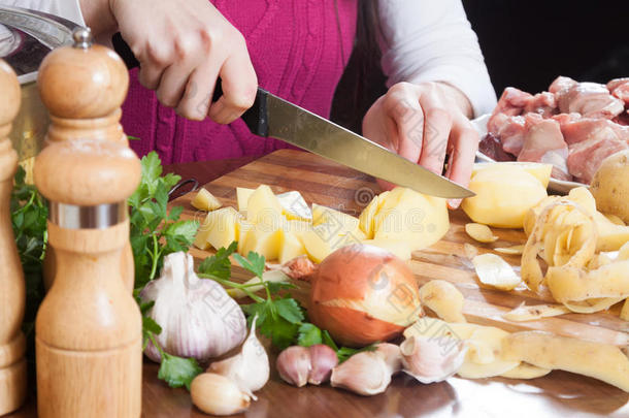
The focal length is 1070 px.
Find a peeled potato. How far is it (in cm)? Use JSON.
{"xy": [502, 195], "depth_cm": 91.4}
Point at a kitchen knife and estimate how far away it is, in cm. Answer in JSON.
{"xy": [330, 140], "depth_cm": 87.4}
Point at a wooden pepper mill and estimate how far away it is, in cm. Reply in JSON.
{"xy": [85, 108], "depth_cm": 53.6}
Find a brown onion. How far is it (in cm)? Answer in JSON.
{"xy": [363, 295], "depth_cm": 66.2}
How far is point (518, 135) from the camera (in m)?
1.04
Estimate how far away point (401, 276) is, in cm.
67.8
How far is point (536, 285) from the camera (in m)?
0.80
